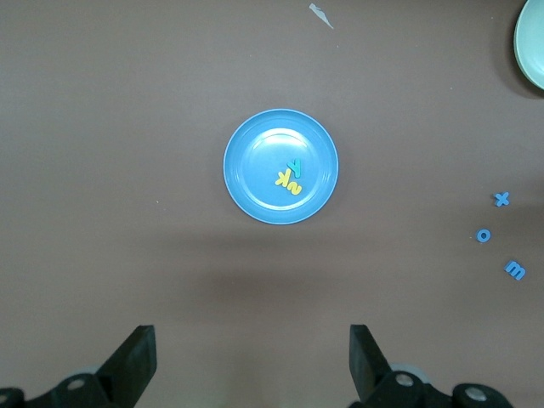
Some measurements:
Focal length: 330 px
- Hey, is the hand aimed at the blue plate at (280, 165) to within about 50 mm?
- No.
- Approach-axis distance from fingertips to the blue plate at (280, 165), please. (Unit: millimetres) Roughly is fine.
- I'd say 428 mm.
